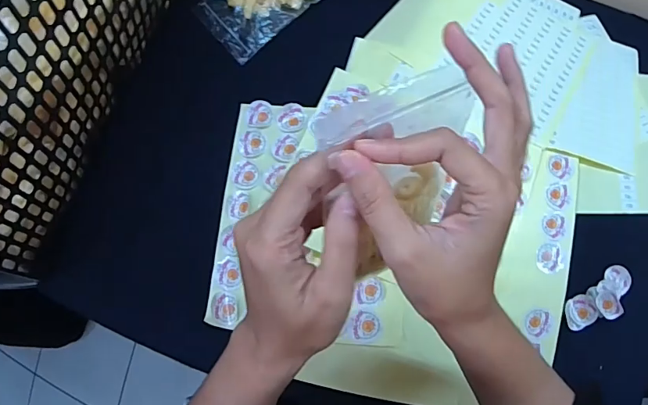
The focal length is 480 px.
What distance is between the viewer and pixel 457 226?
0.207 meters

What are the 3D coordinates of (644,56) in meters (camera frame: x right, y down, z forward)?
(0.376, -0.162, 0.455)

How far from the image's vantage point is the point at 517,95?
0.732ft

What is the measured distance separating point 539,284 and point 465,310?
212 mm

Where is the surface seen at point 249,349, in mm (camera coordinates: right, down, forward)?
(-42, 81, 256)

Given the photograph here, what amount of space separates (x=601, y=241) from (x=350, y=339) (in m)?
0.251

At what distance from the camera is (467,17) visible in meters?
0.475

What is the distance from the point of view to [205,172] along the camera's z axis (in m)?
0.440

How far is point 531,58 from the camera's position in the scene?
1.498 ft

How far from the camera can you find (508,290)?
391 millimetres

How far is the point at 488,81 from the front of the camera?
207 millimetres

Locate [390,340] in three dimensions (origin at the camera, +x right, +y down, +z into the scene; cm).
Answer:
(5.2, 11.5, 38.4)

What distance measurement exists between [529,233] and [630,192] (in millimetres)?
127

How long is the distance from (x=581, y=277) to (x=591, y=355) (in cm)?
7.6

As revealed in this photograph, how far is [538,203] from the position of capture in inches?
16.13

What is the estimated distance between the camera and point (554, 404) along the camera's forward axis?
0.899ft
